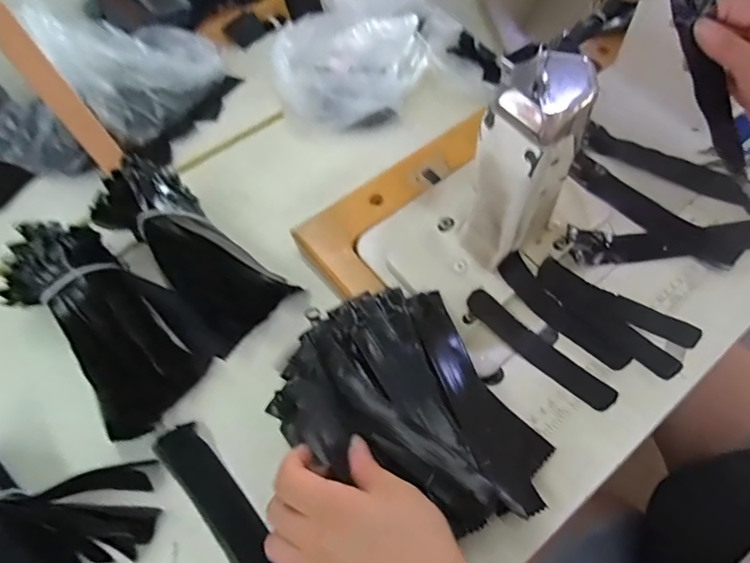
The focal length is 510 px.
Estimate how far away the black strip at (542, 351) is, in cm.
42.5
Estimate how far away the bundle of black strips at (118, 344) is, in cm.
44.8
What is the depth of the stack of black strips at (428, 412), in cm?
38.0
